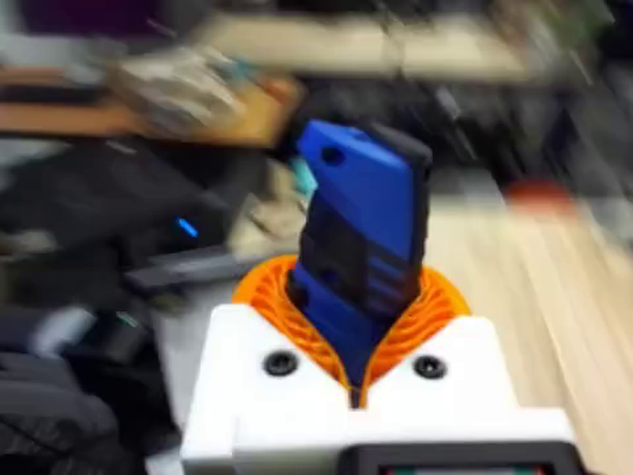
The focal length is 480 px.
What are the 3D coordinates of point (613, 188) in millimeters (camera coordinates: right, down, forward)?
(1275, -212, 1994)

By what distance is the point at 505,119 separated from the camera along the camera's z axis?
83.56 inches

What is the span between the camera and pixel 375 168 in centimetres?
16.0

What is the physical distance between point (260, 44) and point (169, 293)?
1.868 meters

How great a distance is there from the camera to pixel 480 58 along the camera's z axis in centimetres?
188.3

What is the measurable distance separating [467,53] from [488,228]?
4.511ft

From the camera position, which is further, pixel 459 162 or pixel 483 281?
pixel 459 162

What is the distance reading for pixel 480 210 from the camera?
2.851ft

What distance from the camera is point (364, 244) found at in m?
0.164

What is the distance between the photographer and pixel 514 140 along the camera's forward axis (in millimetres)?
2094

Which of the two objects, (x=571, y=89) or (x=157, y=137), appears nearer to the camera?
(x=157, y=137)

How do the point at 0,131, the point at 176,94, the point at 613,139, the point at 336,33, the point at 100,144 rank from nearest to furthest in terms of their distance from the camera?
the point at 100,144 → the point at 176,94 → the point at 0,131 → the point at 613,139 → the point at 336,33

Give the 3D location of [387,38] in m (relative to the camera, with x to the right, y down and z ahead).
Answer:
(0.307, -0.861, 2.062)

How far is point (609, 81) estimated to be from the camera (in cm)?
292.6

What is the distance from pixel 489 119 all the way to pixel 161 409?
206.8 centimetres

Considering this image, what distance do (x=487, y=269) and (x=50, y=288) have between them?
172.1cm

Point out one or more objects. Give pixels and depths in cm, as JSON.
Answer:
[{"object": "screwdriver", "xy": [358, 257], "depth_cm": 16.5}]

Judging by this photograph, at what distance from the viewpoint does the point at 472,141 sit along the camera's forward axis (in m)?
2.109
